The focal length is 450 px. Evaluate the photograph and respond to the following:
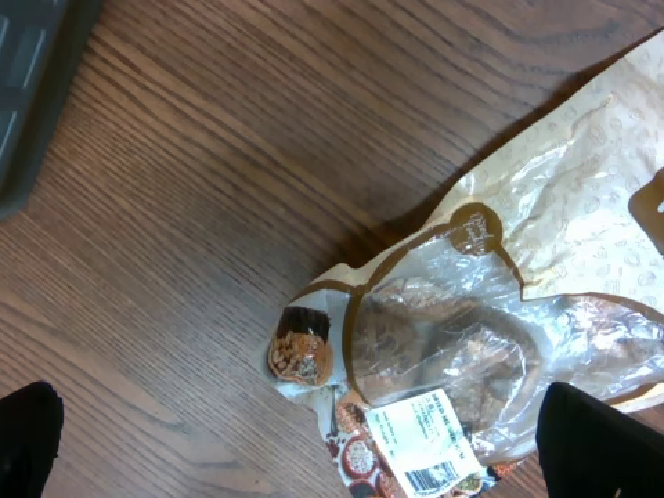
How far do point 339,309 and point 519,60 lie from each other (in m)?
0.134

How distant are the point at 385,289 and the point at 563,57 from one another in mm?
125

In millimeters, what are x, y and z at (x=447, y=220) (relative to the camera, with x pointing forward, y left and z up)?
(205, -51, 13)

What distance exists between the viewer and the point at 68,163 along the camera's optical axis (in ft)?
0.771

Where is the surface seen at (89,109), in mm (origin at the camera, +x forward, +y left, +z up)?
(228, 129, 74)

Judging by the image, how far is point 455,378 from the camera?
0.681 feet

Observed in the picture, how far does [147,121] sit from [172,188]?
37mm

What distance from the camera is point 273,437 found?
25.6 cm

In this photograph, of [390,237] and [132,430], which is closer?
[390,237]

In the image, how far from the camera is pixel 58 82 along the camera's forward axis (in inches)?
8.35

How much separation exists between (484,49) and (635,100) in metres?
0.062

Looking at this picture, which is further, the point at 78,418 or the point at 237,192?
the point at 78,418

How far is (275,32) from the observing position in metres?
0.210

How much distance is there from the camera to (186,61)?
21.7 cm

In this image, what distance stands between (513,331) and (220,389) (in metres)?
0.158

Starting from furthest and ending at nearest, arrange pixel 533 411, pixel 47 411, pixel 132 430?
pixel 132 430 → pixel 533 411 → pixel 47 411

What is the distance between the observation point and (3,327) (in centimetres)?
26.2

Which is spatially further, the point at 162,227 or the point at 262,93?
the point at 162,227

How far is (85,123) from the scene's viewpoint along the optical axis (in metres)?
0.229

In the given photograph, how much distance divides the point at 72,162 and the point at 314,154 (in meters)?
0.135

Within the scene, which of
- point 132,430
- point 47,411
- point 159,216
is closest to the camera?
point 47,411

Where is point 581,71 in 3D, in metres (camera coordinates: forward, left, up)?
(0.200, -0.106, 0.076)

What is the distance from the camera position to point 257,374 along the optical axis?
0.248 m
